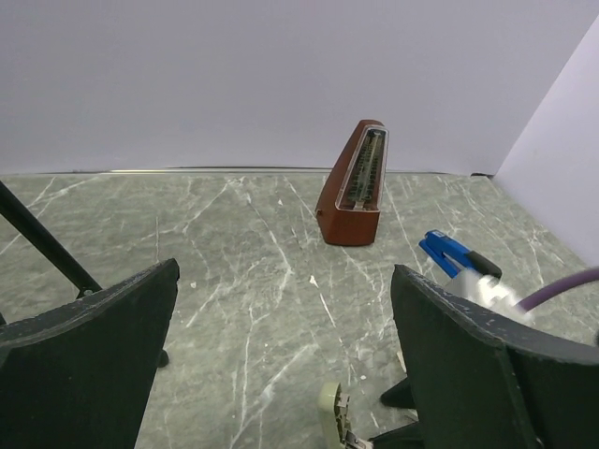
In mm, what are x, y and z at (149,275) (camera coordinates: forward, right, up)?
(126, -51, -17)

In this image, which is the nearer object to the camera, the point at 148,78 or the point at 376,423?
the point at 376,423

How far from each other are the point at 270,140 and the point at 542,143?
0.65 metres

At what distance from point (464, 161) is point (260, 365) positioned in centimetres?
76.8

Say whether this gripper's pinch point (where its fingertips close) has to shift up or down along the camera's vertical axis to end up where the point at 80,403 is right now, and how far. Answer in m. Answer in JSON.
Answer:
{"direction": "down", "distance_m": 0.024}

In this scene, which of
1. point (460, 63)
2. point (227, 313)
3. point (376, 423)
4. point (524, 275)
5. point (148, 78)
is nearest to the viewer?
point (376, 423)

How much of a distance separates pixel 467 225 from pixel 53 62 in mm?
803

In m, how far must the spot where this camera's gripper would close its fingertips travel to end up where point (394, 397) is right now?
0.28

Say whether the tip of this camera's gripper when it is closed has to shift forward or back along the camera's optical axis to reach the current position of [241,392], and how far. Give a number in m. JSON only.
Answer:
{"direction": "forward", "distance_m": 0.263}

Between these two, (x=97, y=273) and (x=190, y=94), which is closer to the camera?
(x=97, y=273)

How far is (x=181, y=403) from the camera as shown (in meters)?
0.39

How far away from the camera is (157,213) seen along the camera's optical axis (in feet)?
2.00

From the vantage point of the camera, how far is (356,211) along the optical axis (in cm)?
60.3

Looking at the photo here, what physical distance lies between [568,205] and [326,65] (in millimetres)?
627

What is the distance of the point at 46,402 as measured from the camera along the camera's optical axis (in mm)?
74

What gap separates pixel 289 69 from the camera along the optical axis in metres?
0.67

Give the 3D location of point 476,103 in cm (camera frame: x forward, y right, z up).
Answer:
(82.6, 40.6, 28.1)

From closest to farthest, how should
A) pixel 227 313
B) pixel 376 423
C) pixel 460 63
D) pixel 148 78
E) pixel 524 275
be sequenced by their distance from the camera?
pixel 376 423 < pixel 227 313 < pixel 148 78 < pixel 524 275 < pixel 460 63

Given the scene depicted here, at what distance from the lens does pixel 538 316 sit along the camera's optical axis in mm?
601

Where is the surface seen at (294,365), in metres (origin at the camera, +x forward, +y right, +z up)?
(0.451, -0.005, -0.171)

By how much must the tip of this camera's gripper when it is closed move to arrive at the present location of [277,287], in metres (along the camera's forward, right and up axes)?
(0.390, -0.025, -0.072)

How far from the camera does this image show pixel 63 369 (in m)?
0.08

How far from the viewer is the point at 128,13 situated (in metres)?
0.55

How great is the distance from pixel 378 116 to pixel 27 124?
0.66 meters

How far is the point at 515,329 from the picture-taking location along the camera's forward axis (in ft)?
0.27

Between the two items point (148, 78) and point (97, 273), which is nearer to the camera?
point (97, 273)

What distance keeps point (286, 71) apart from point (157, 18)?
0.746ft
